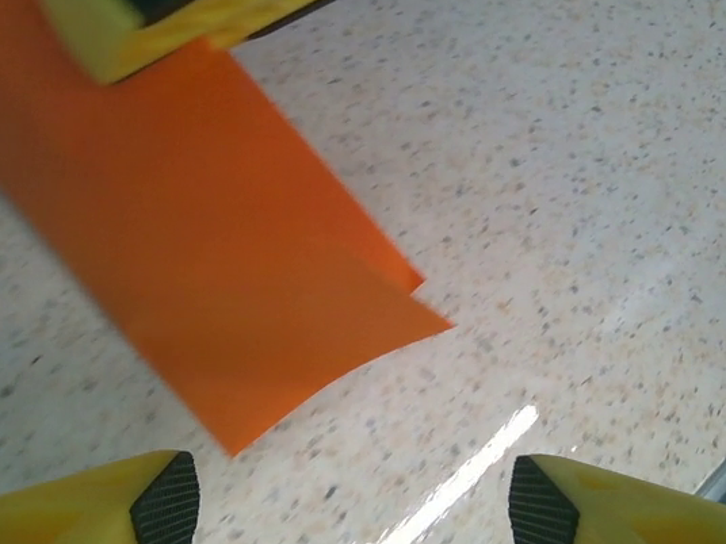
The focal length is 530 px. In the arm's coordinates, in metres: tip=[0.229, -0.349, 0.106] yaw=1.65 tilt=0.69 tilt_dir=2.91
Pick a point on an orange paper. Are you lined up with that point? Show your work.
Orange paper: pixel (191, 210)
Spot straight below the gripper: (289, 430)
Offset right in the image ≈ -0.037 m
Offset up in the image ≈ 0.076 m
Image right, in the arm's axes = (cos(yaw), sin(yaw)) = (cos(1.65), sin(1.65)) = (-0.079, 0.997)
Image up, in the arm's axes = (-sin(yaw), cos(yaw)) = (-0.997, -0.079)
Move = offset right · image right + offset up · image up = -0.037 · (-0.079, 0.997) + 0.076 · (-0.997, -0.079) = (-0.073, -0.043) m
Goal = tip + move = (0.229, -0.349) + (-0.073, -0.043) = (0.156, -0.392) m
Length of the move = √((-0.073)² + (-0.043)²) = 0.085 m
Lined up (within 0.02 m)? 0.085 ≥ 0.02, so no
